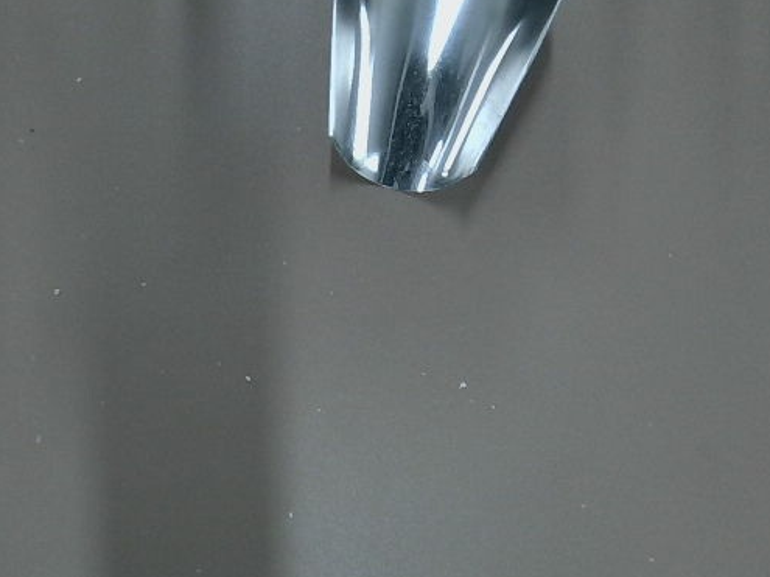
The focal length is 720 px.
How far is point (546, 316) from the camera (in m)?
0.337
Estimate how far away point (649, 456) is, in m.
0.336
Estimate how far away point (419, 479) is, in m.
0.343
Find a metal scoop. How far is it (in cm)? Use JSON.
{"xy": [445, 58], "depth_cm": 31.3}
